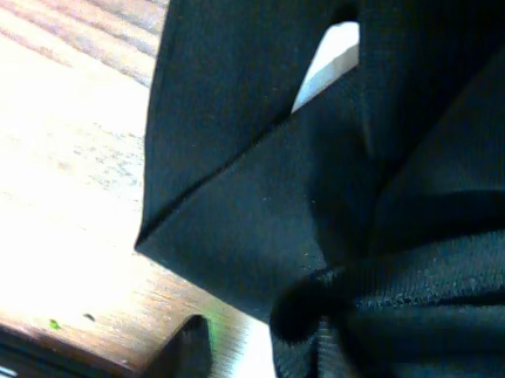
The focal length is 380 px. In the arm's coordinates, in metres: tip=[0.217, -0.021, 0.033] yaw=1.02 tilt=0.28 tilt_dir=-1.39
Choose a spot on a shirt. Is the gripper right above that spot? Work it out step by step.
Shirt: pixel (416, 164)
Where the gripper would land: (292, 217)
Offset right in the image: about 0.035 m
Offset up in the image: about 0.027 m
Image right, in the arm's axes = (cos(yaw), sin(yaw)) = (cos(1.02), sin(1.02)) = (0.523, 0.852)
Image up, in the arm's axes = (-sin(yaw), cos(yaw)) = (-0.852, 0.523)
Move = offset right * image right + offset up * image up = 0.035 * (0.523, 0.852) + 0.027 * (-0.852, 0.523) = (-0.005, 0.044) m
New position = tip + move = (0.217, -0.021) + (-0.005, 0.044) = (0.212, 0.023) m
Length of the move = sqrt((-0.005)^2 + 0.044^2) = 0.044 m
Lined up (within 0.02 m)? 0.044 >= 0.02, so no
